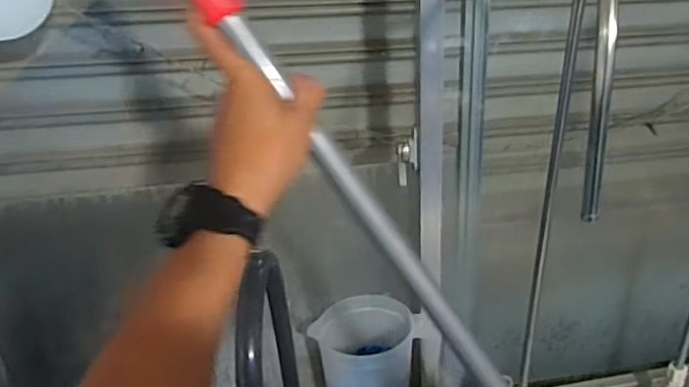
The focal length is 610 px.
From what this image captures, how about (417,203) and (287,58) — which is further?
(287,58)

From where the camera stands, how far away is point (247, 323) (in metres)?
0.531

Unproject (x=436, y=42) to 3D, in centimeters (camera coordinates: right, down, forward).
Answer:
(11.6, -18.8, 73.5)

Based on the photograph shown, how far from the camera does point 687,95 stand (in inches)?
40.94

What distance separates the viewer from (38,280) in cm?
91.9

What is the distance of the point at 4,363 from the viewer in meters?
0.960

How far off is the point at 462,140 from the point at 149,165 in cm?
48.7

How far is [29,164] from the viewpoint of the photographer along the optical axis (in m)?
0.990

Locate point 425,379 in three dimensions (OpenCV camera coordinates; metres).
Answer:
(0.141, 0.311, 1.032)

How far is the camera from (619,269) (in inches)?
38.61

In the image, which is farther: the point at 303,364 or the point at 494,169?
the point at 303,364

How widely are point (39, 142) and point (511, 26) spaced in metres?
0.776

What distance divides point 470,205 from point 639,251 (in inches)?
12.69

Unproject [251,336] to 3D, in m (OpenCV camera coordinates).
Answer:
(-0.074, 0.118, 0.529)

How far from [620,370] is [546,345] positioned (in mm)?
168

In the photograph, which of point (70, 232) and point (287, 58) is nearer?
point (70, 232)

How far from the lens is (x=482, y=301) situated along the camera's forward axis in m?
0.978

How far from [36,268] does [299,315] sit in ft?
1.226

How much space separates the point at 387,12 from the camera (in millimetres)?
933

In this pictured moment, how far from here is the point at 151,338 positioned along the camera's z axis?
15.02 inches

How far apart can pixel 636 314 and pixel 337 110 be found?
625mm
